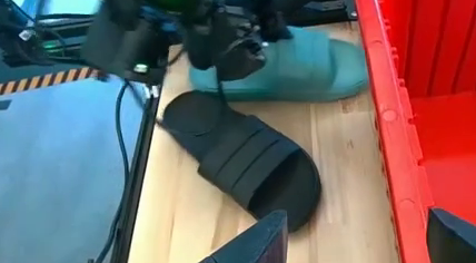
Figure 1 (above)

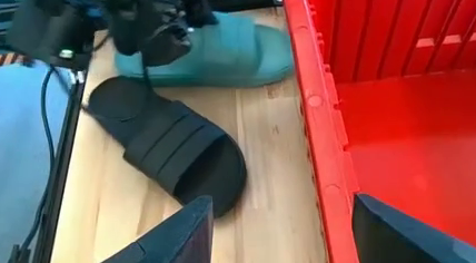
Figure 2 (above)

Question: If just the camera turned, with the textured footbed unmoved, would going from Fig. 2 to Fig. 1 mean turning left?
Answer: yes

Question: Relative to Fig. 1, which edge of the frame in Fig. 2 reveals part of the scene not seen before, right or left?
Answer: right

